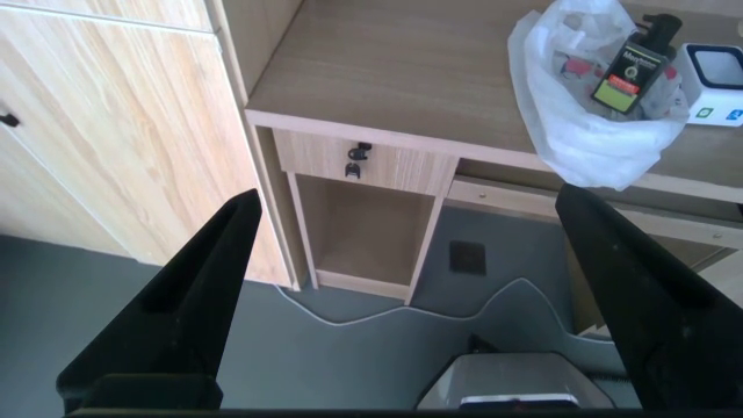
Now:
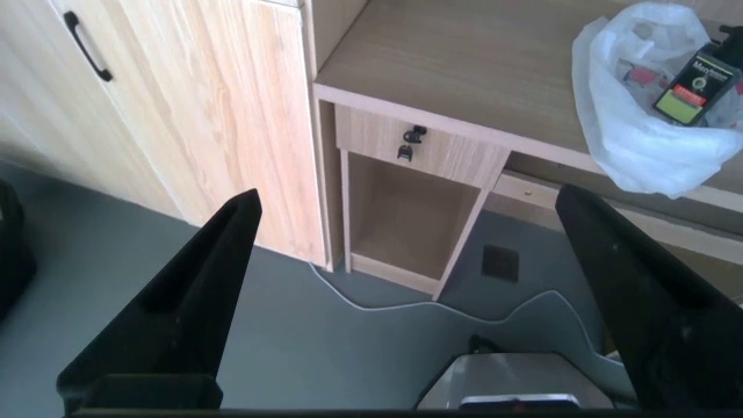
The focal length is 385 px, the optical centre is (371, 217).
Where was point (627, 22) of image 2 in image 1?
[557, 15]
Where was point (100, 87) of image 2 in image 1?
[8, 134]
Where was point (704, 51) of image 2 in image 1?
[631, 41]
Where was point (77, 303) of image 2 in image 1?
[21, 366]
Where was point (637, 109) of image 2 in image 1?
[577, 107]
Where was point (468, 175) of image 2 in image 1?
[420, 185]
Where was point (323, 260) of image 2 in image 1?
[288, 281]
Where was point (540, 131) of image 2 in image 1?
[485, 135]
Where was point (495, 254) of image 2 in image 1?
[461, 250]
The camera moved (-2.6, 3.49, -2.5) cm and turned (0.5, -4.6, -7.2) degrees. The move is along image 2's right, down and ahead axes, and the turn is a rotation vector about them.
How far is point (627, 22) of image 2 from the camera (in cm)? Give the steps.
Match in image 1: (557, 15)
Lens distortion: small
Corrected for the turn = (557, 15) rotated by (-0.5, 4.6, 7.2) degrees = (621, 38)
Parallax in y = 38 - 22 = 16 px
Pixels from centre = 38 - 217 = -179 px
Depth = (focal length * move down - pixels from centre * move ahead) / parallax = (385 * 3.49 - (-179) * (-2.5)) / 16 = (1343.65 - 447.5) / 16 = 896.15 / 16 = 56.0 cm
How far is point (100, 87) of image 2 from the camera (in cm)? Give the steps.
Match in image 1: (8, 134)
Lens distortion: small
Corrected for the turn = (8, 134) rotated by (-0.5, 4.6, 7.2) degrees = (75, 103)
Parallax in x = 75 - 100 = -25 px
Pixels from centre = 75 - 371 = -296 px
Depth = (focal length * move right - pixels from centre * move ahead) / parallax = (385 * (-2.6) - (-296) * (-2.5)) / (-25) = (-1001 - 740) / (-25) = -1741 / (-25) = 69.6 cm
